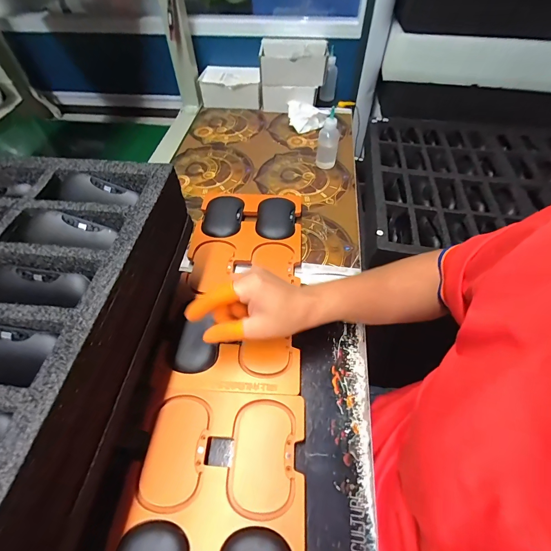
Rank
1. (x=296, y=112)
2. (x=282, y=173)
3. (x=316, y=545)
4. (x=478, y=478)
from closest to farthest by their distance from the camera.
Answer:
(x=478, y=478)
(x=316, y=545)
(x=282, y=173)
(x=296, y=112)

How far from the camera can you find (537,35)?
0.639 meters

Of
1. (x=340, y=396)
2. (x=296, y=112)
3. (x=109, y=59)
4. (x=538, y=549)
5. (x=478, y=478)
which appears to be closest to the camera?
(x=538, y=549)

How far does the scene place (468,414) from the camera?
194 mm

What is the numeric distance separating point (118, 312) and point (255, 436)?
16.9 centimetres

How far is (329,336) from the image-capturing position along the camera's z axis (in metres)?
0.356

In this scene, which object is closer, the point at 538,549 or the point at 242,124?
the point at 538,549

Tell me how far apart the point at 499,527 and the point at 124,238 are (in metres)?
0.290

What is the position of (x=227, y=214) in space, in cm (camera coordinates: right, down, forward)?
(-7.3, -9.4, 45.2)

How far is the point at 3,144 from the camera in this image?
2.404 feet

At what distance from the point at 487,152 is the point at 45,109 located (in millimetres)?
1080

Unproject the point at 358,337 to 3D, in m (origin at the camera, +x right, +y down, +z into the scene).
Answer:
(0.098, 0.073, 0.355)

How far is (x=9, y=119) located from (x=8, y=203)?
0.714m

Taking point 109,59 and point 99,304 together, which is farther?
point 109,59

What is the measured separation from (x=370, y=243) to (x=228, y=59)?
0.600 metres

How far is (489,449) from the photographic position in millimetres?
177

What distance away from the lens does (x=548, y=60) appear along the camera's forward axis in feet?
2.231

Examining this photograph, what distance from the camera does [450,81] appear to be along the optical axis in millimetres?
671

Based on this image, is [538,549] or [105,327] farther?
[105,327]

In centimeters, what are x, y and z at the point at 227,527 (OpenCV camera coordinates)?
(-3.8, 20.1, 24.1)

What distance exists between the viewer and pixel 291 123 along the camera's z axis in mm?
619

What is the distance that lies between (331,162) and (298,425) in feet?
1.455

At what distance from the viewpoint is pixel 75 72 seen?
2.495ft
